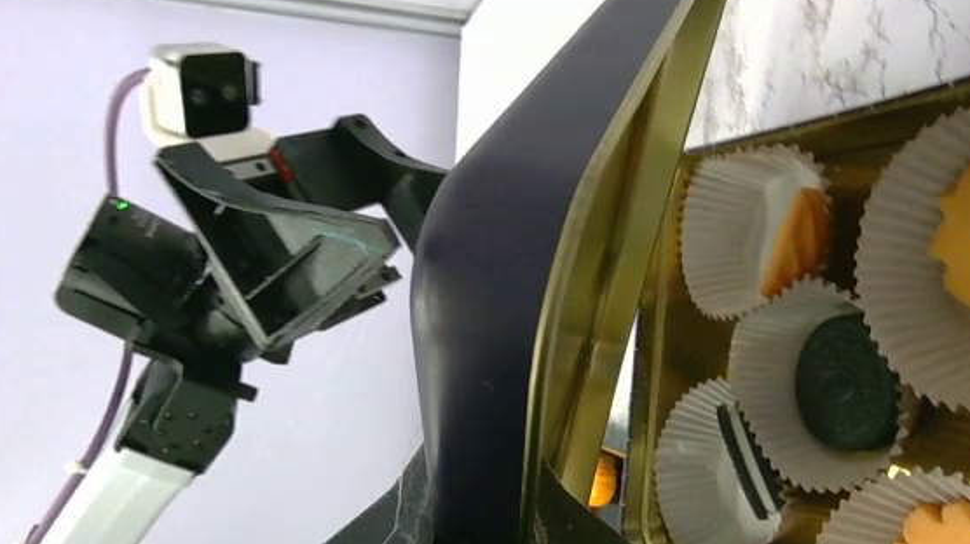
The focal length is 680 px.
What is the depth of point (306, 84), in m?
0.886
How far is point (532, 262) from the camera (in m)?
0.072
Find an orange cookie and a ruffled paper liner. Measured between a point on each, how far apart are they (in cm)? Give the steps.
Orange cookie: at (801, 236), depth ≈ 24.1 cm
Ruffled paper liner: at (770, 337), depth ≈ 25.6 cm
Gap in the image plane ≈ 3.6 cm
Depth gap = 25.6 − 24.1 = 1.5 cm
Straight-line distance = √(gap in the image plane² + depth gap²) = √(3.6² + 1.5²) = 3.9 cm
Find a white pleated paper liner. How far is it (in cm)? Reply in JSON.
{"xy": [965, 358], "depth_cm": 18.6}
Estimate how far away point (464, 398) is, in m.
0.078
